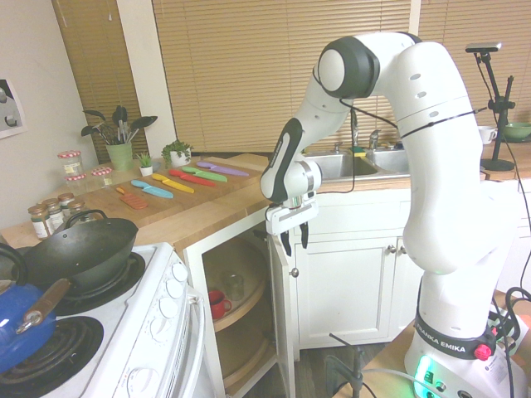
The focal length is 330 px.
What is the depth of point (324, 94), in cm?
69.3
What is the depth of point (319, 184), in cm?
93.1
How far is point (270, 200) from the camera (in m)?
0.898
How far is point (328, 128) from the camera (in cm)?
75.5
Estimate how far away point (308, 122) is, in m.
0.750
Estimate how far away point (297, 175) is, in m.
0.890
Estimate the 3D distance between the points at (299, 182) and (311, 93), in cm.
25.5
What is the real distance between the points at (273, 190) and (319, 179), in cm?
14.4
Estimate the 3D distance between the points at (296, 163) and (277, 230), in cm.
22.7
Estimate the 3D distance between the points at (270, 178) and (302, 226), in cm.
29.3
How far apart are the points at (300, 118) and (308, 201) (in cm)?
36.2
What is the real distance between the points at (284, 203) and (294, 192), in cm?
12.8
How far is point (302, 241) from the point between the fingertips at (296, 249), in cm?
3.4
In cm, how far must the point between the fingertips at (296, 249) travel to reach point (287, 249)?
4.2
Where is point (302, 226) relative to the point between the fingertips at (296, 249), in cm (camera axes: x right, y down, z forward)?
1.8, -7.6, -1.2
